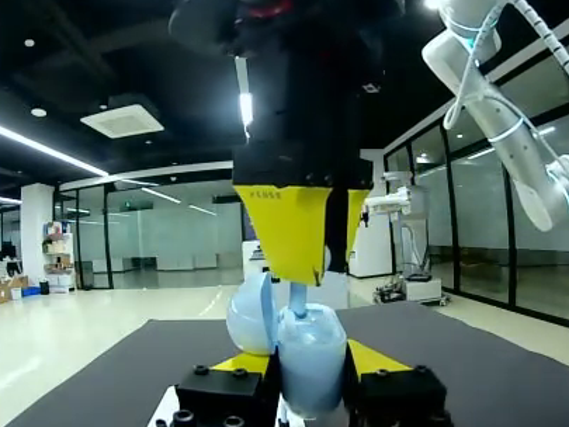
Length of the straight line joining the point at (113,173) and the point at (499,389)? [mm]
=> 6281 mm
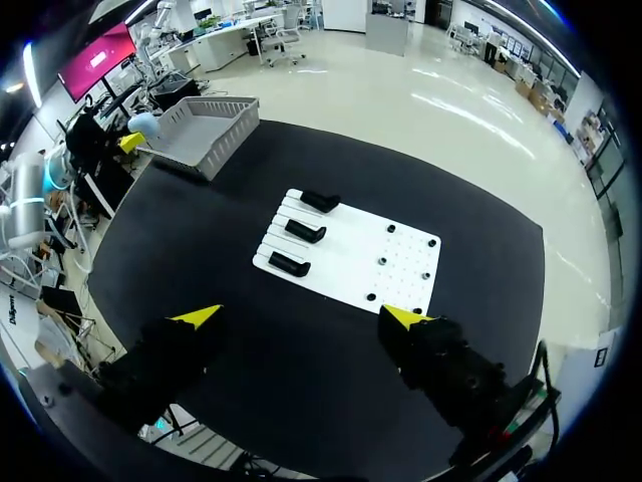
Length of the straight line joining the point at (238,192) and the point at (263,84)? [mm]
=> 2356 mm
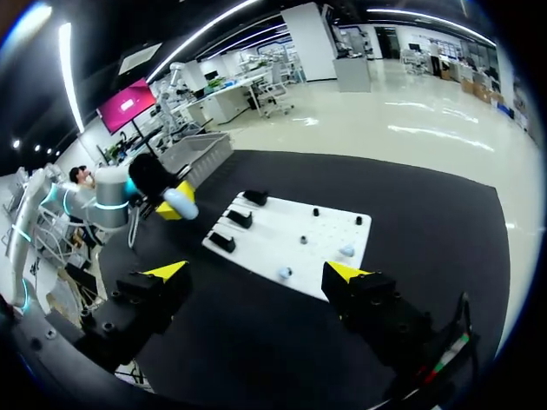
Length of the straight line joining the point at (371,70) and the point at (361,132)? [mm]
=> 4294 mm
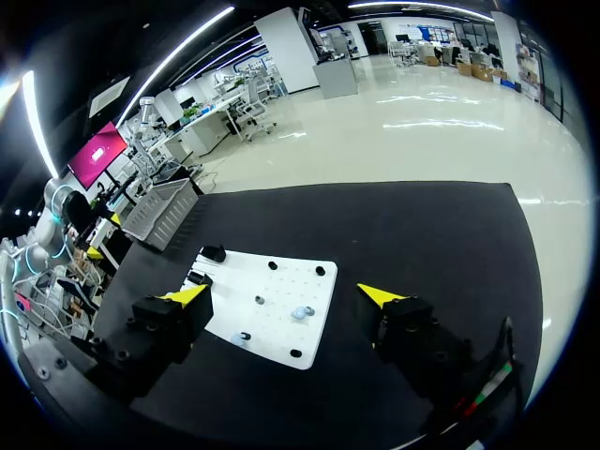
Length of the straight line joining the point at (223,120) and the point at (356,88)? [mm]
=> 2850 mm
